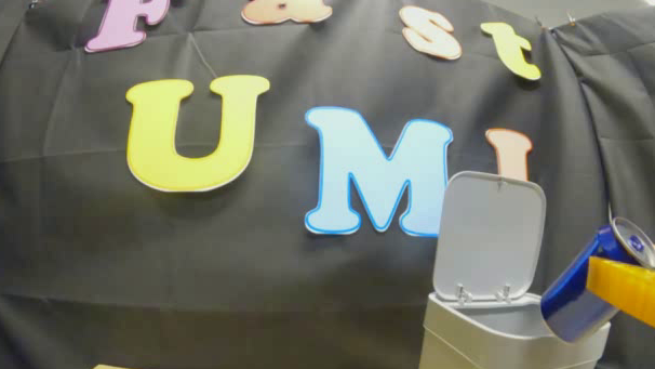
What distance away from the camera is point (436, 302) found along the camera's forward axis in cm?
45.9

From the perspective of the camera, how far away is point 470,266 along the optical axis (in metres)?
0.510

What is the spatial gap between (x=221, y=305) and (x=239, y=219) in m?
0.224

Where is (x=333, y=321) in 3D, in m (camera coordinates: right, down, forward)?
(0.021, 0.342, 0.712)

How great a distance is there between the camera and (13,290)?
0.611 m

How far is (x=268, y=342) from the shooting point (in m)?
0.688

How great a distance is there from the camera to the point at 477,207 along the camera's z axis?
0.511 meters

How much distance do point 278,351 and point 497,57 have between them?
1141 millimetres

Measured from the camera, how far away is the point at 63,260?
0.652 meters

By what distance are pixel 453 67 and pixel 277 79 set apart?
485mm

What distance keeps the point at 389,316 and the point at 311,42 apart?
0.787 meters

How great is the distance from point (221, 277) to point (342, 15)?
33.51 inches

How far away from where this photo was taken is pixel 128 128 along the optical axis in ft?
2.410

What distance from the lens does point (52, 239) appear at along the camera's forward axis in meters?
0.657

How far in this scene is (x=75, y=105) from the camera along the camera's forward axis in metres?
0.733

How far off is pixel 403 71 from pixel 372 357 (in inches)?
31.81

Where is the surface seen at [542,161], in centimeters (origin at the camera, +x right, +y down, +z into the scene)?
(62.9, -12.1, 88.2)

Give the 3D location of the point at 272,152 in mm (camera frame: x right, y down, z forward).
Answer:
(-119, -85, 769)
